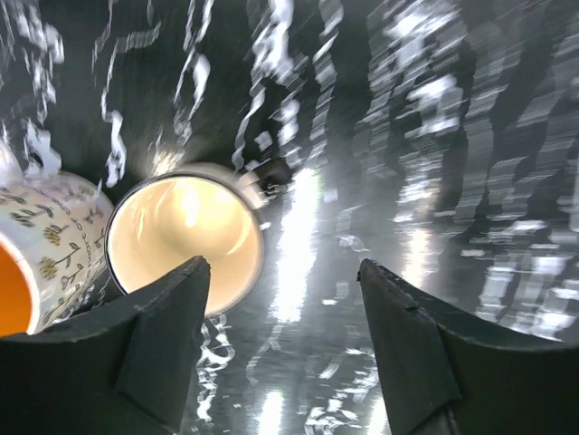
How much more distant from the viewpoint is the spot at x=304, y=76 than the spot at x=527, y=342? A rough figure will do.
~201mm
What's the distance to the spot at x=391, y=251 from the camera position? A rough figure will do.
~310mm
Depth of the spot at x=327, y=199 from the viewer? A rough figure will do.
~293mm
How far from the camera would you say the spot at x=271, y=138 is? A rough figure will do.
~276mm
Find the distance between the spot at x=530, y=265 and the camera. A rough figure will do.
~330mm
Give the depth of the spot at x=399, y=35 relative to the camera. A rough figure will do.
~269mm
